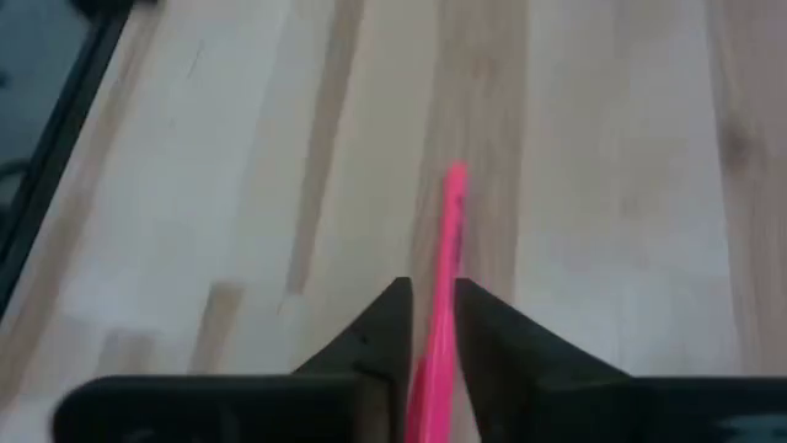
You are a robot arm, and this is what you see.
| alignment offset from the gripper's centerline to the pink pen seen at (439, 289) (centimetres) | right: 0.8, then down: 3.0 |
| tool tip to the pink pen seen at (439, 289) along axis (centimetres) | 5.5 |
